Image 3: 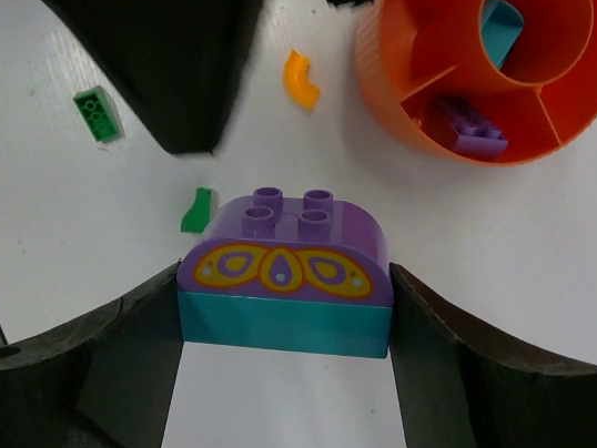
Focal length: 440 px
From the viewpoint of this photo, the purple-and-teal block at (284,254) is 0.116 meters away.
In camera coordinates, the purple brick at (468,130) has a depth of 0.255 meters.
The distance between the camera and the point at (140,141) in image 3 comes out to 0.309 meters.
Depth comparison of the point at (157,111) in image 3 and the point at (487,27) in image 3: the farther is the point at (487,27) in image 3.
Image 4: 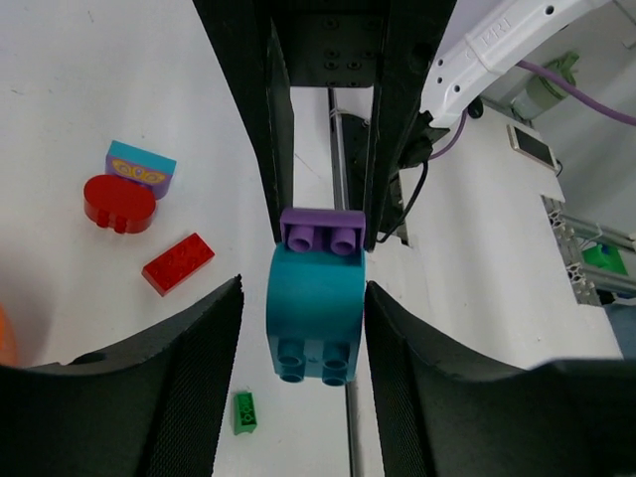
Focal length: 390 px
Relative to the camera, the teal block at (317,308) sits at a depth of 0.127 meters.
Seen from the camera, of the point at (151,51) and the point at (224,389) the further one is the point at (151,51).
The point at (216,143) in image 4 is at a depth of 0.481 meters.
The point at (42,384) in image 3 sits 0.066 meters from the camera.
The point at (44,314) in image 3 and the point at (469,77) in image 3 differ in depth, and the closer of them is the point at (469,77) in image 3.
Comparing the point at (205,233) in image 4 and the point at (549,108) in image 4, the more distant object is the point at (549,108) in image 4.
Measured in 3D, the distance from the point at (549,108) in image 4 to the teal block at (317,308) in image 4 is 1.041 meters.
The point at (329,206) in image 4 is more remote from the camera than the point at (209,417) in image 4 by 0.418 meters.
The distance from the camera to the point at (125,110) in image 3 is 0.305 meters.
